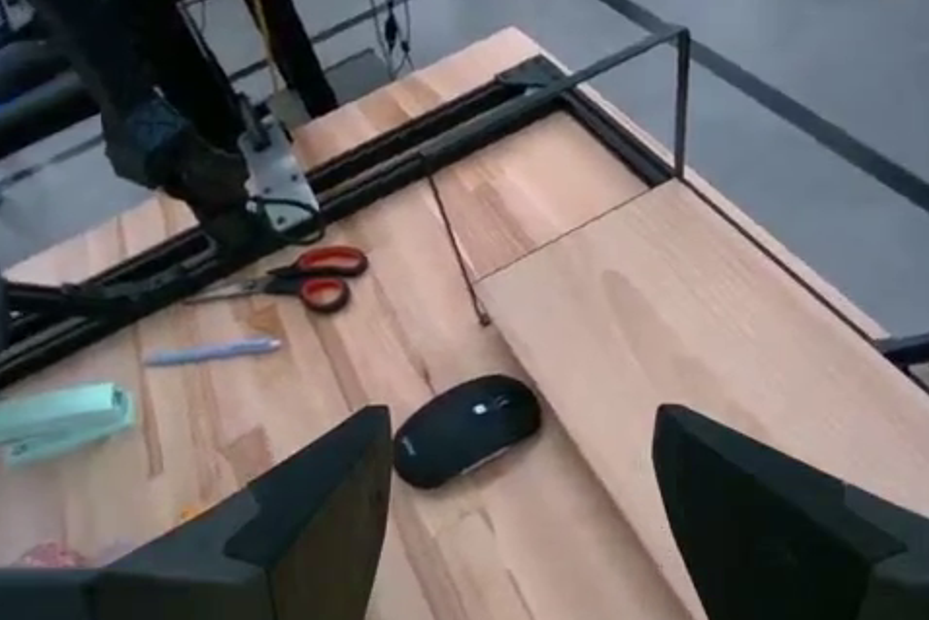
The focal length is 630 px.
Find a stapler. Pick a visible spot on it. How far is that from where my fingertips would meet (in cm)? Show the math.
Where the fingertips would meet: at (530, 436), depth ≈ 10.9 cm
Stapler: at (47, 422), depth ≈ 53.8 cm
Forward = object depth - fingertip depth = 53.8 - 10.9 = 42.9 cm
Right of the fingertips ≈ -37.2 cm
Down from the fingertips ≈ 6.3 cm
Distance = √(forward² + right² + down²) = √(42.9² + (-37.2)² + 6.3²) = 57.1 cm
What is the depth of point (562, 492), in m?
0.438
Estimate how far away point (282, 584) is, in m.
0.059
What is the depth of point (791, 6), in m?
2.158
